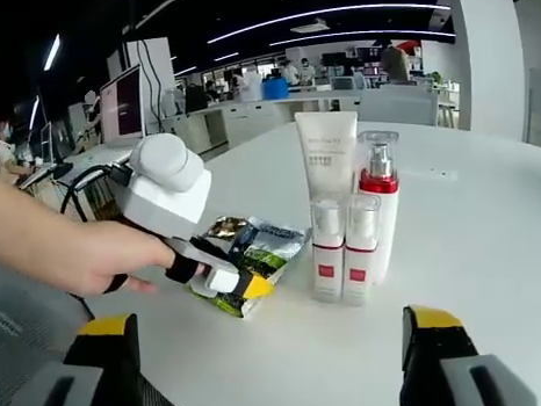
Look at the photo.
depth order the white tube at (325, 154) vs point (178, 249) - farther - The white tube at (325, 154)
closer: point (230, 284) or point (434, 180) - Point (230, 284)
point (179, 165) distance to camera - 17.0 cm
point (430, 65) depth estimate - 382.9 cm
range point (434, 180) to the white tube at (325, 154) - 37.4 cm
